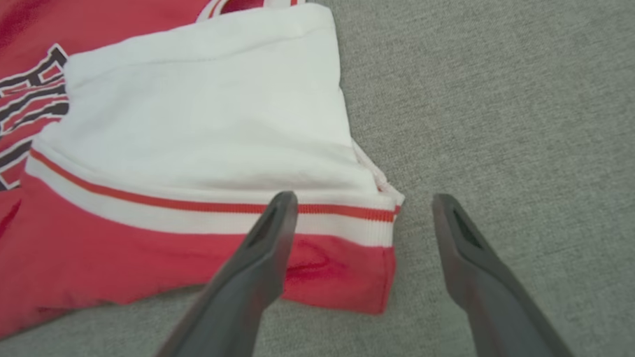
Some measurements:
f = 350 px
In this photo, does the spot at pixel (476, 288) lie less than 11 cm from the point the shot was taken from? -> Yes.
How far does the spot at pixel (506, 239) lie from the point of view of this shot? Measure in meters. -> 0.113 m.
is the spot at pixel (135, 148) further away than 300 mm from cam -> No.
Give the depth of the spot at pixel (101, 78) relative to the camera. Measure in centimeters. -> 16.6 cm.
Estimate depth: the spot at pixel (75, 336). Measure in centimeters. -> 15.2 cm.
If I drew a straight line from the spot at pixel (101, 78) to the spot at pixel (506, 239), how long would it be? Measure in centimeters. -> 18.5 cm.
